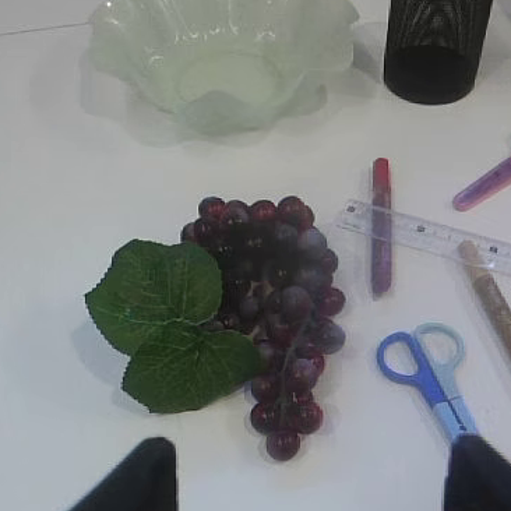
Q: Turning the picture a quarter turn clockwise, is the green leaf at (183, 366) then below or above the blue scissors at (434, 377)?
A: above
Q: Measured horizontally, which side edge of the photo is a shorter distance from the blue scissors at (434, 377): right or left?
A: right
